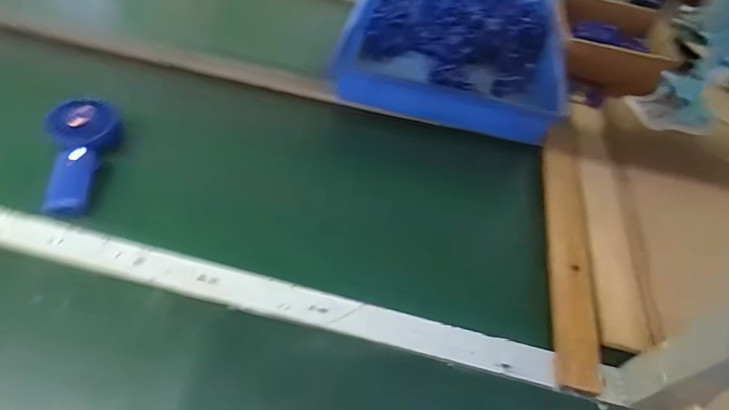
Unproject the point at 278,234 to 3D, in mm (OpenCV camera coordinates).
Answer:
(-135, 46, 660)

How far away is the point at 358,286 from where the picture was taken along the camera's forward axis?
0.609 metres

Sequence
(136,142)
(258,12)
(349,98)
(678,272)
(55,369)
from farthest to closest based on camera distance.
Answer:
(258,12) → (349,98) → (136,142) → (678,272) → (55,369)

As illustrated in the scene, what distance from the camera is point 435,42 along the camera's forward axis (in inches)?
32.84

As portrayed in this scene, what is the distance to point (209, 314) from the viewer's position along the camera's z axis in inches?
17.86

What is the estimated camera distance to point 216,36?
1.648 m

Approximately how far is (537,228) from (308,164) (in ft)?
1.136

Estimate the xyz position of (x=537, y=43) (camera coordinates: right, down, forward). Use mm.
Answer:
(337, -315, 841)

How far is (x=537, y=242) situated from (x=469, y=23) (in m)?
0.525

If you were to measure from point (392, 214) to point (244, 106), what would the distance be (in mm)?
290

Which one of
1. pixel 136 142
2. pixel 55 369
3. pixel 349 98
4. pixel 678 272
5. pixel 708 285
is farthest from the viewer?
pixel 349 98

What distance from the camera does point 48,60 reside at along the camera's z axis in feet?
2.303

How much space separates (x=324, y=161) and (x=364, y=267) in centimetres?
18.1

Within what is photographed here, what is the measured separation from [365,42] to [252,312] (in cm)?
59.5

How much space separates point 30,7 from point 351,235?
58.50 inches

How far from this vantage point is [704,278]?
49.9cm

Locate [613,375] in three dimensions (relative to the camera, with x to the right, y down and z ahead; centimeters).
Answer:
(27.8, 19.0, 48.4)

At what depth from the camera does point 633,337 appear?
46.5cm

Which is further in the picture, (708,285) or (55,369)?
(708,285)

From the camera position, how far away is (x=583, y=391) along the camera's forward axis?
0.437 metres

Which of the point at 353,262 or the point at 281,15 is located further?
the point at 281,15

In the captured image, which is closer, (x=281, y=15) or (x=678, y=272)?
(x=678, y=272)

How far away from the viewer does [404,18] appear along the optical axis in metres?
0.888
